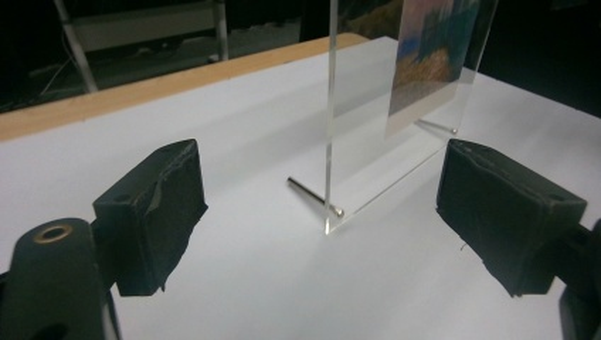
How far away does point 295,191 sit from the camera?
0.305 metres

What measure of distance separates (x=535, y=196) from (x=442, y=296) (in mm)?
196

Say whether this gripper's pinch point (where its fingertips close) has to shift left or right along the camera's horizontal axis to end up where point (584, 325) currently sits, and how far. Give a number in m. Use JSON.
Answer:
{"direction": "right", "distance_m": 0.050}

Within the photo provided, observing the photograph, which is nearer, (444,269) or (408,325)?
(408,325)

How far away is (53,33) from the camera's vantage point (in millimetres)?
1451

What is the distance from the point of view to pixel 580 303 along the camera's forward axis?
0.205ft

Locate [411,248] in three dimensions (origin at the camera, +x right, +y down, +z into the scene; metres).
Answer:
(0.096, 0.068, 0.266)

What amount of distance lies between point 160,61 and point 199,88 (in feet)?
5.955

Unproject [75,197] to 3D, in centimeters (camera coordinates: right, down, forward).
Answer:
(-20.2, 2.5, 27.4)

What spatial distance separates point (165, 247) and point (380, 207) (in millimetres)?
250

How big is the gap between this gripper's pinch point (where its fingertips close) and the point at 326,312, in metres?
0.154

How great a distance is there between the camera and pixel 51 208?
0.262 m

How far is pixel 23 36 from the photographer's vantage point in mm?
1379

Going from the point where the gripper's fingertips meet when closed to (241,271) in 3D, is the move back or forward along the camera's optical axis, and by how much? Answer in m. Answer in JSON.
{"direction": "forward", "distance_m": 0.129}

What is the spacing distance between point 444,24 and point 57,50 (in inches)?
73.73

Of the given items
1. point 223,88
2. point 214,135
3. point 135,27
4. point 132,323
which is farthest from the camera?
point 135,27

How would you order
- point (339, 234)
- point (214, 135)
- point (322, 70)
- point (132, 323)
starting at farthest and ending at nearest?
point (322, 70) > point (214, 135) > point (339, 234) > point (132, 323)

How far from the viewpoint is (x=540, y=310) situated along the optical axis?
23.2 cm

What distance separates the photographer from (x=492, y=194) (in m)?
0.080

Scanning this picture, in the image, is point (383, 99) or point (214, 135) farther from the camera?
point (214, 135)

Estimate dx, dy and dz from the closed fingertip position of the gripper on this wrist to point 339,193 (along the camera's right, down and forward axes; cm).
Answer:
(2.9, 2.5, 16.1)

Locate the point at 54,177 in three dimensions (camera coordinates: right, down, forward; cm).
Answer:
(-23.3, 0.7, 28.9)

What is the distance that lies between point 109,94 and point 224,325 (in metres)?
0.395

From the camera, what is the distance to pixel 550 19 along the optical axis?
0.550 meters

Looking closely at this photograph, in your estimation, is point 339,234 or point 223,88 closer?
point 339,234

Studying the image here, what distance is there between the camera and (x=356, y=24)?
0.198 meters

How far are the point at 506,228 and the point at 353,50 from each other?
0.162 m
